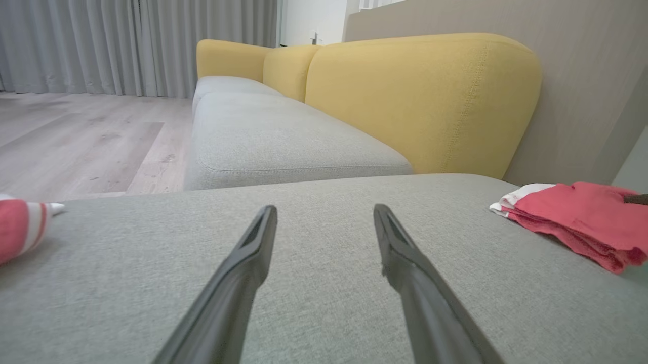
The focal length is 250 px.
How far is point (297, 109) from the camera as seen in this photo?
39.32 inches

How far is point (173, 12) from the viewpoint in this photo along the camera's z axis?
2617mm

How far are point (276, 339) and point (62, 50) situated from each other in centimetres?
378.2

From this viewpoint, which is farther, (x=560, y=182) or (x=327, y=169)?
(x=560, y=182)

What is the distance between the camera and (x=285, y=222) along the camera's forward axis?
0.245 meters

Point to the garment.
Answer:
(581,217)

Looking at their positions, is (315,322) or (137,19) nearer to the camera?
(315,322)

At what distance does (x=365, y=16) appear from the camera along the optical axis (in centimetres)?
143.2

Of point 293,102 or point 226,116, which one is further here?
point 293,102

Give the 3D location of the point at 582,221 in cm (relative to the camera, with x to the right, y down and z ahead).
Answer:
(30.4, 3.3, 27.7)

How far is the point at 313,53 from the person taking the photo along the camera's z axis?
1.454 metres

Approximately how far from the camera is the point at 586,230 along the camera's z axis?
10.42 inches

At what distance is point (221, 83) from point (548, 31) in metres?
1.730

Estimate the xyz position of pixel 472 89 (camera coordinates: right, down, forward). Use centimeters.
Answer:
(35.8, -25.1, 58.9)

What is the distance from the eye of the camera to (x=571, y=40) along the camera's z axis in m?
0.618

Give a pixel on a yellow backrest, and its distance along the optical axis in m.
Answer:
(419, 100), 0.705 m

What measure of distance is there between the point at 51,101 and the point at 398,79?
10.048ft

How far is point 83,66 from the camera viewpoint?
2470mm

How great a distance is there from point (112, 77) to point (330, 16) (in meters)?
2.530
